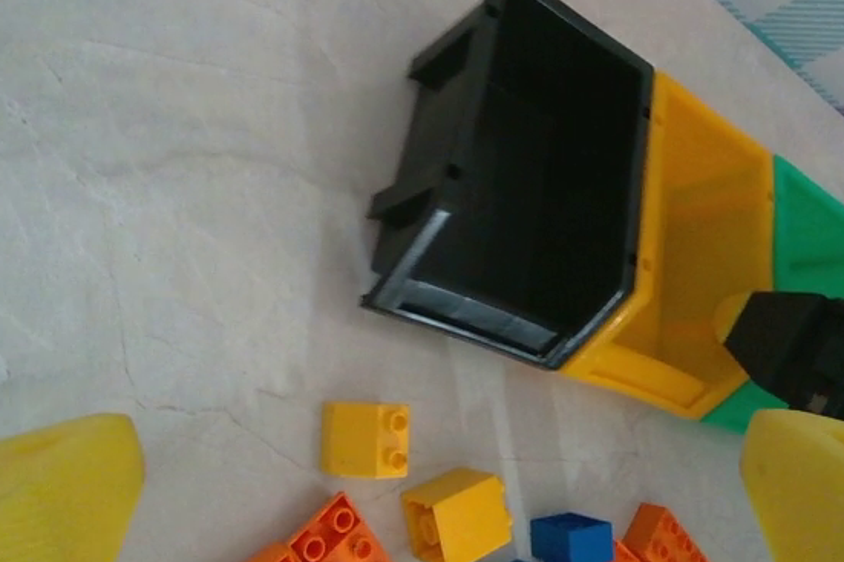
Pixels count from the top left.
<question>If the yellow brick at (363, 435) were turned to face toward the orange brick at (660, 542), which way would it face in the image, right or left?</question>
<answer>right</answer>
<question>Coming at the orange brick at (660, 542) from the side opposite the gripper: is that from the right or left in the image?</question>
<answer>right</answer>
